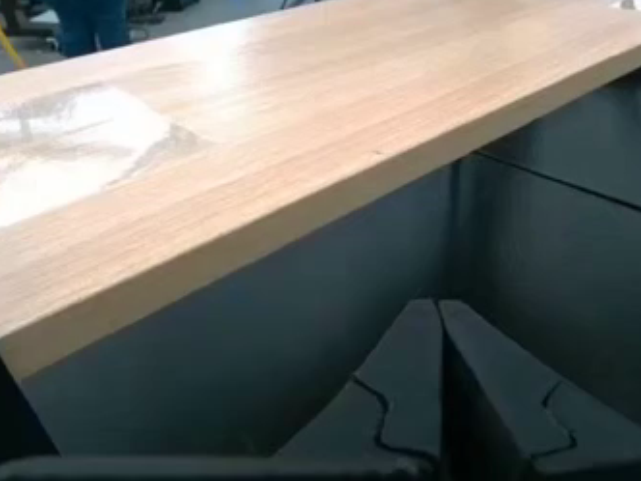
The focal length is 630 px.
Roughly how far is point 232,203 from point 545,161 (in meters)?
0.387

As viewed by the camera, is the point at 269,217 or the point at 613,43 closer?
the point at 269,217

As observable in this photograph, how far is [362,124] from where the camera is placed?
0.698ft

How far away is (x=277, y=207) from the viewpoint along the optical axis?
167 mm

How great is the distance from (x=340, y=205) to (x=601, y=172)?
14.24 inches

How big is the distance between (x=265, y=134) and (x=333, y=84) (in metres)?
0.054

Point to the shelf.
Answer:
(280,122)

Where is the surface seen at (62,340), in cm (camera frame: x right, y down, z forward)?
(-5.4, 2.1, 13.9)

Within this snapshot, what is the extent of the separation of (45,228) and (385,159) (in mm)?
95

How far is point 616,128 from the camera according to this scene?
0.540m

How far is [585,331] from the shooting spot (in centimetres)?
31.9

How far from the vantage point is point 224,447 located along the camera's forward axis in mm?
282

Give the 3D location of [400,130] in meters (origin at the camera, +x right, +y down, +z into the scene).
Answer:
(0.027, -0.037, 0.205)

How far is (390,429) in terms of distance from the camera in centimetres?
6.2

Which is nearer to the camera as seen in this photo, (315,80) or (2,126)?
(2,126)

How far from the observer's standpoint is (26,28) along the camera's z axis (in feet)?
12.187

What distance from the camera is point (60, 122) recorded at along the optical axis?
0.765ft

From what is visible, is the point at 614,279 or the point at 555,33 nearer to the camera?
the point at 555,33
